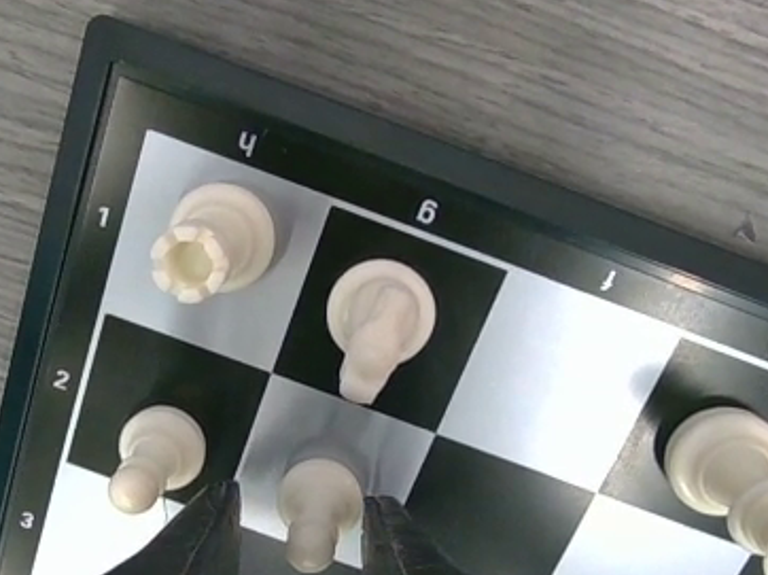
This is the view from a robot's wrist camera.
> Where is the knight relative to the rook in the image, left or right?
Right.
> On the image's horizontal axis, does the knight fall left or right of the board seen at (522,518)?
Left.
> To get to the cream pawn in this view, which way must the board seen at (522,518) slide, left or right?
Left.
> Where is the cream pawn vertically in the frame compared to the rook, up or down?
Down.
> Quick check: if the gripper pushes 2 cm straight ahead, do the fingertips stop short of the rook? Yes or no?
No.
